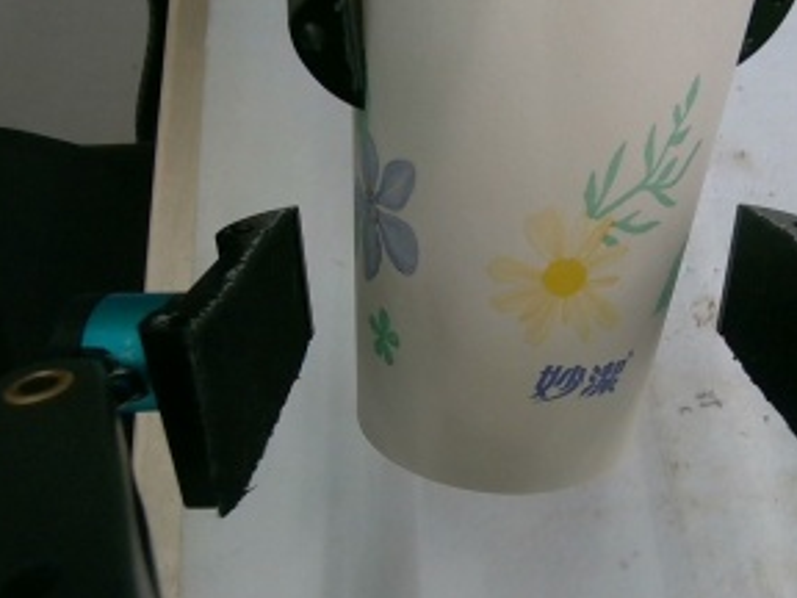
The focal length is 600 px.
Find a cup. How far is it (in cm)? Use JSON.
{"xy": [518, 153], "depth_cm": 7.0}
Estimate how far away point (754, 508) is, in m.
0.188
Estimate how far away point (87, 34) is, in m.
0.902
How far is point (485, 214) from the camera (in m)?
0.073
